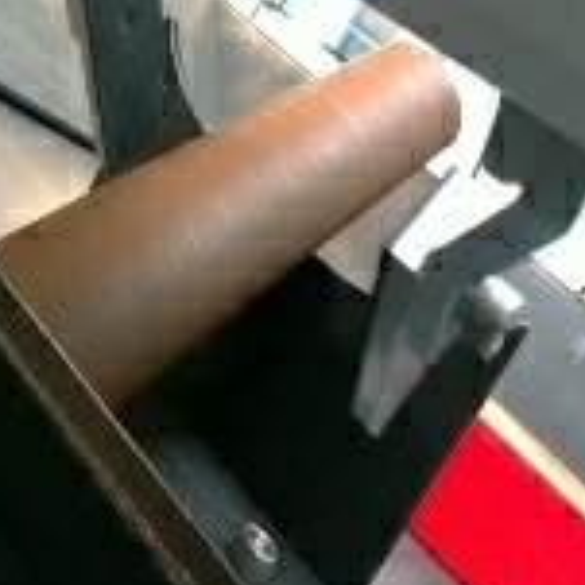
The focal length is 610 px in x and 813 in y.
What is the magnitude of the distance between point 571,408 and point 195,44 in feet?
1.392

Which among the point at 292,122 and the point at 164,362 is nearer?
the point at 164,362

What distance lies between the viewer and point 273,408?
6.36 inches

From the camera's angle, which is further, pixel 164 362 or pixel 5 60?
pixel 5 60

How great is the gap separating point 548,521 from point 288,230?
7.29 inches

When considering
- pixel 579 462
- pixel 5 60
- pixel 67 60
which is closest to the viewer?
pixel 5 60

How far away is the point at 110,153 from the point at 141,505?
112 millimetres

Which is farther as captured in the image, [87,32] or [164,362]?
[87,32]

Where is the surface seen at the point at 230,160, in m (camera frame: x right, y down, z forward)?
(-0.014, -0.021, 0.132)

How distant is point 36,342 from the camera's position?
0.071 m

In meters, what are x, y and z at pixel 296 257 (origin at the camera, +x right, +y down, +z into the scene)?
(0.001, -0.006, 0.141)

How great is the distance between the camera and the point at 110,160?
16.2cm

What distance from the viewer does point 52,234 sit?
104mm

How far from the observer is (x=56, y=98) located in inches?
15.06

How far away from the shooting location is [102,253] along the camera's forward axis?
0.105 meters

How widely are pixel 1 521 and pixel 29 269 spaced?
3.3 centimetres

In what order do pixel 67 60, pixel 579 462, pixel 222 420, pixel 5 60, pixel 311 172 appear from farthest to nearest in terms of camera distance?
pixel 579 462, pixel 67 60, pixel 5 60, pixel 222 420, pixel 311 172

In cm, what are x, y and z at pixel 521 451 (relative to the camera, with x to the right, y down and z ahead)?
(9.7, 5.2, 26.9)

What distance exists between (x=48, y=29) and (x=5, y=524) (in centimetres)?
34.5

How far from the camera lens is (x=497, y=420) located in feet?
0.977

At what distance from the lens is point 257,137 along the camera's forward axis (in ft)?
0.460

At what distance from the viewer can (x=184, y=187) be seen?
12.2 centimetres
